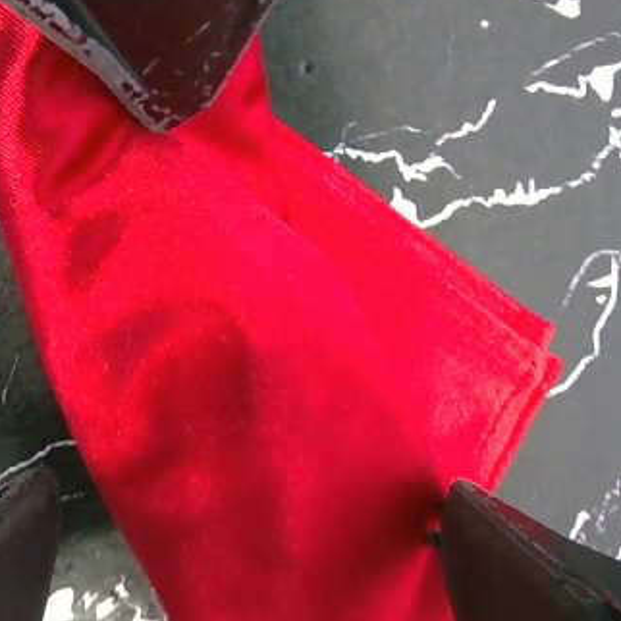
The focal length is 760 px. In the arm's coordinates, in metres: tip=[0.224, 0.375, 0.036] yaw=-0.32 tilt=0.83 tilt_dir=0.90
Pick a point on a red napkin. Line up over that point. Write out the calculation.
Red napkin: pixel (276, 365)
Spot straight below the gripper: (239, 496)
Gap right in the picture ≈ 0.005 m
Gap up in the picture ≈ 0.026 m
Picture right, in the arm's axes = (cos(yaw), sin(yaw)) = (cos(-0.32), sin(-0.32)) = (0.949, -0.315)
Picture up, in the arm's axes = (-sin(yaw), cos(yaw)) = (0.315, 0.949)
Move = gap right × picture right + gap up × picture up = 0.005 × (0.949, -0.315) + 0.026 × (0.315, 0.949) = (0.013, 0.023) m
New position = tip + move = (0.224, 0.375) + (0.013, 0.023) = (0.237, 0.398) m
Length of the move = √(0.013² + 0.023²) = 0.026 m
Lined up before the move (within 0.02 m)? 0.026 ≥ 0.02, so no
